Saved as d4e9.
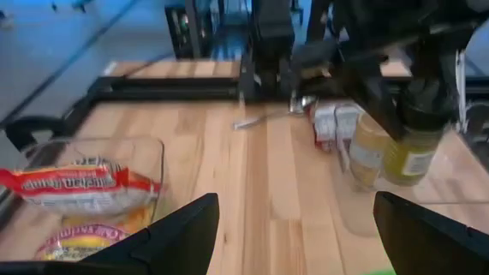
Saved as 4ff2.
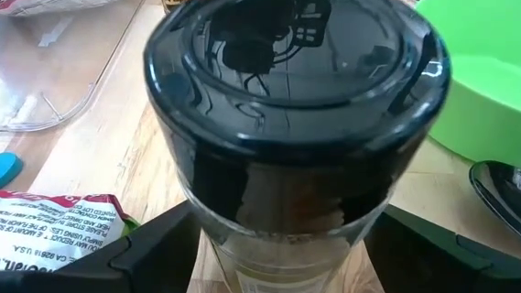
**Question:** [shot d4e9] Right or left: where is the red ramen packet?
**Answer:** Left

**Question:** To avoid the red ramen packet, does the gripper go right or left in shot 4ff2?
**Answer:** Right

